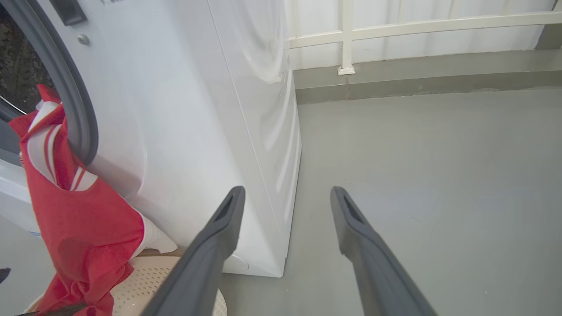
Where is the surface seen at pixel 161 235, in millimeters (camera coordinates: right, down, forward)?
(-174, 116, 312)

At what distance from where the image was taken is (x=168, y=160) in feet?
0.69

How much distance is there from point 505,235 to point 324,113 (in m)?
0.62

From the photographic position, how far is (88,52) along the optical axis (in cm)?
16.9

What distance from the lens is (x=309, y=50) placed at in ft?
2.92

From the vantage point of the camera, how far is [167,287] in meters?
0.06

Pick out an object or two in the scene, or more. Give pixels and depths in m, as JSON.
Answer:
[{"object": "white panelled wall", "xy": [417, 38], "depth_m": 0.849}]

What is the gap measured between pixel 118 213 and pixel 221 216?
0.824 feet

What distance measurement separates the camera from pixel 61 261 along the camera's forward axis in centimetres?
22.6

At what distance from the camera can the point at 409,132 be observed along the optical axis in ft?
2.16

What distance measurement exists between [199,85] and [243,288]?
1.268ft

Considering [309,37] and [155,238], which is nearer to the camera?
[155,238]

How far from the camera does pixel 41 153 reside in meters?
0.22

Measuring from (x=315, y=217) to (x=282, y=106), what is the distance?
0.854 ft

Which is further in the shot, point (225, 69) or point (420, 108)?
point (420, 108)

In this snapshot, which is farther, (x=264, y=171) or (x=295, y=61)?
(x=295, y=61)

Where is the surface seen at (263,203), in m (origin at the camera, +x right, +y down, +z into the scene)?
(-0.021, 0.062, 0.282)

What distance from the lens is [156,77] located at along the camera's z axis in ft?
0.51
